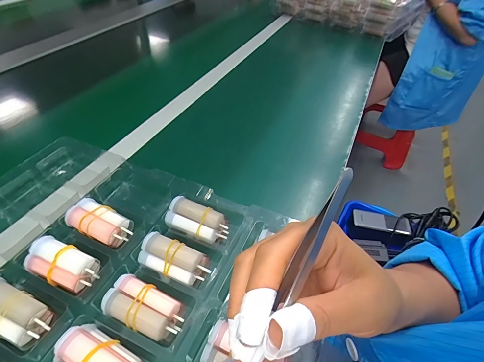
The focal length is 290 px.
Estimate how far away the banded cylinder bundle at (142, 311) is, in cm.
25.7
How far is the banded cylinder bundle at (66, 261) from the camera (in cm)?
28.3
